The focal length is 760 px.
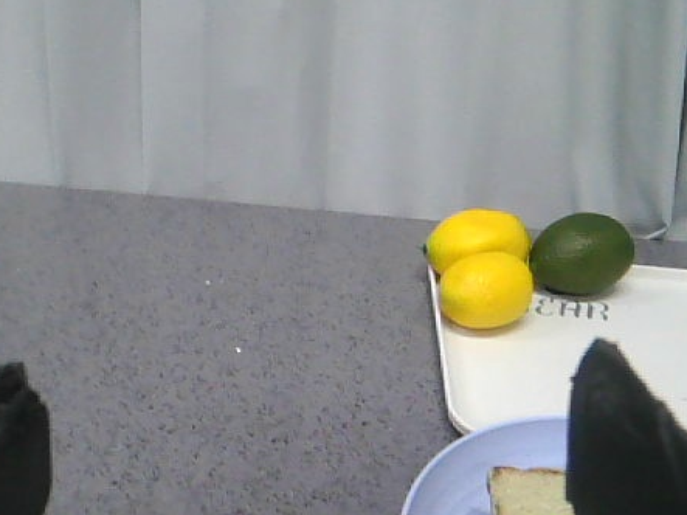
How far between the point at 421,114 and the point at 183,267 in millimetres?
273

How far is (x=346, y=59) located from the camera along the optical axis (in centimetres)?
71.0

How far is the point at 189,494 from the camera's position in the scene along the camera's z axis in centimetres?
39.4

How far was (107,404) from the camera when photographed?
1.497 feet

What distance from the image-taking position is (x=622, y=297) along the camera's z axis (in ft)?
2.11

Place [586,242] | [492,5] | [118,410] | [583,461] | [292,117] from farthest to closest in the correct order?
[292,117]
[492,5]
[586,242]
[118,410]
[583,461]

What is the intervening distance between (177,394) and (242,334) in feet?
0.28

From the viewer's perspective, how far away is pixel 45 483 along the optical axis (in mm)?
96

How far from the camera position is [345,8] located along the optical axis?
2.265 ft

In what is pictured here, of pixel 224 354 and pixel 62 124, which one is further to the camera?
pixel 62 124

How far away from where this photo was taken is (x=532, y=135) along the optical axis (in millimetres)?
736

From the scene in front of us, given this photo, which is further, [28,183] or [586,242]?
[28,183]

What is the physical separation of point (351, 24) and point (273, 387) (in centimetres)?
36.6

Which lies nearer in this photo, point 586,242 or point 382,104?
point 586,242

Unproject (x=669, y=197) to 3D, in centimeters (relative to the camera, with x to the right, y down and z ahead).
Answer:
(31.5, -5.8, 74.7)

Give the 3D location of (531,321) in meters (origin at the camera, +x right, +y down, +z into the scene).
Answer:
(0.145, 0.050, 0.591)

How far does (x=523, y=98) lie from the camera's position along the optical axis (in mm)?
721

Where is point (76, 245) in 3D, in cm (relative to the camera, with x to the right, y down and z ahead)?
(-23.0, -1.0, 65.3)

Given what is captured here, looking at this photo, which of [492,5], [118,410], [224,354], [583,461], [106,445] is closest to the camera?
[583,461]

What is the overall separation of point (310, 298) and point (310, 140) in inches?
8.14

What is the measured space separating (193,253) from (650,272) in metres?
0.40

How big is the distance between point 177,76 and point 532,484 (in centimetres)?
50.6

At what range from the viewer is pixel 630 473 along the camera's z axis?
3.49 inches
